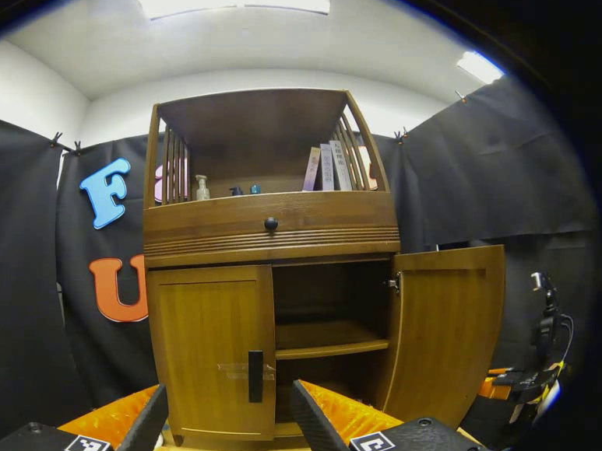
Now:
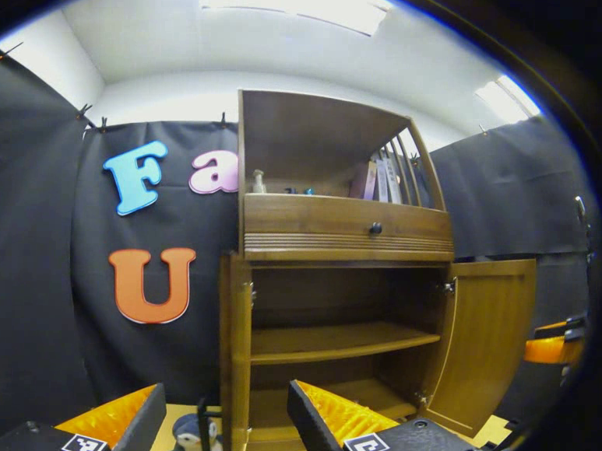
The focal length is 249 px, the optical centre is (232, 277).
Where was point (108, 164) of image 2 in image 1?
[83, 184]
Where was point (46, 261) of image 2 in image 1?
[35, 273]
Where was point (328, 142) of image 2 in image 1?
[271, 135]
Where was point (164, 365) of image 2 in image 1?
[140, 357]
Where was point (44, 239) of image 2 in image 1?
[32, 255]
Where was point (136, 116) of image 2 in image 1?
[107, 134]
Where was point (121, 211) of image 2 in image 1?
[96, 225]
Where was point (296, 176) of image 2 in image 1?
[244, 174]
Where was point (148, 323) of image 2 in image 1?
[124, 321]
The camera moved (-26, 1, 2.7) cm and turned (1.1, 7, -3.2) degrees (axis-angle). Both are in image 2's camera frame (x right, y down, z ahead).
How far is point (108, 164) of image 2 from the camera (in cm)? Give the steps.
Same point in image 1: (83, 184)
Lens distortion: too large to triangulate
Depth ≈ 79.6 cm
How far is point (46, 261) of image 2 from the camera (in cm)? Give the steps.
Same point in image 1: (35, 273)
Lens distortion: too large to triangulate
Depth ≈ 61.3 cm
